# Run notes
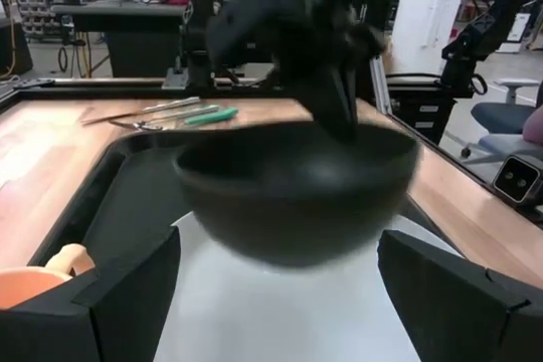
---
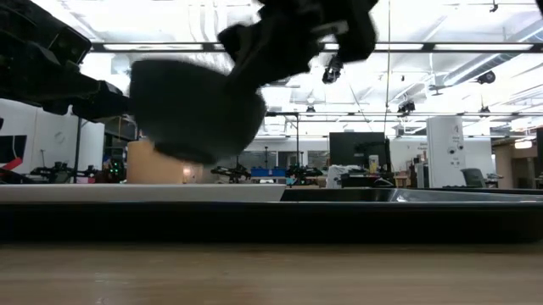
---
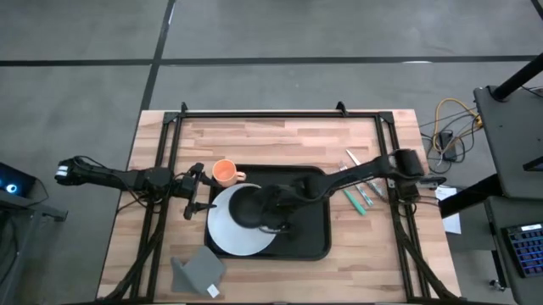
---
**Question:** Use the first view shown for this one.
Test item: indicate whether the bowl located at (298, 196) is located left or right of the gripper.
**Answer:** right

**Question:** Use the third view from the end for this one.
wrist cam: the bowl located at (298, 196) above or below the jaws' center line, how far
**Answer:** up 0.2 centimeters

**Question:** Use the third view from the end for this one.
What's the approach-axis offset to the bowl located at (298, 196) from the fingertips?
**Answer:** 3.5 centimeters

